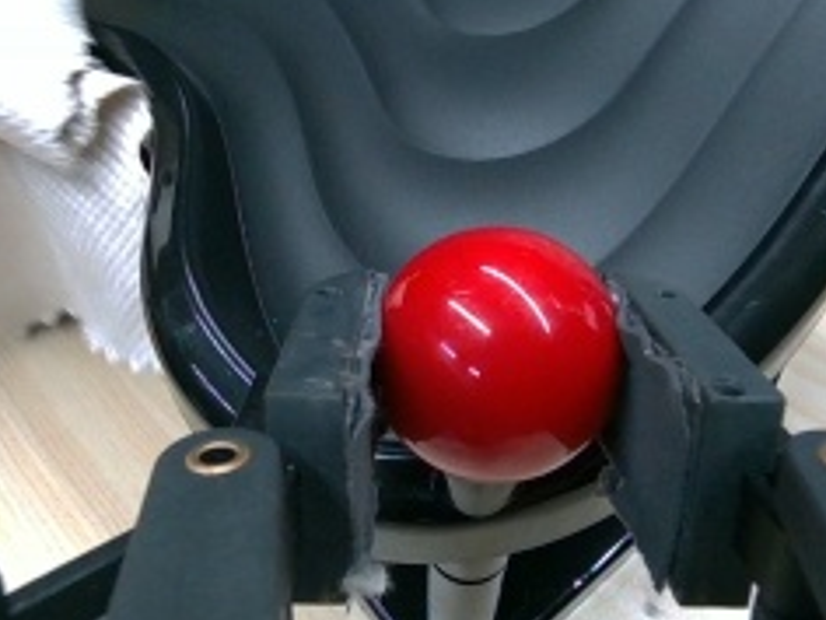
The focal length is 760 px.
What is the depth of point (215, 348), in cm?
13.2
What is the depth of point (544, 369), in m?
0.086
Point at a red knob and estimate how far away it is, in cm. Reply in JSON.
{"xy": [498, 352], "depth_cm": 8.6}
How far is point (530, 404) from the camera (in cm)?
8.6
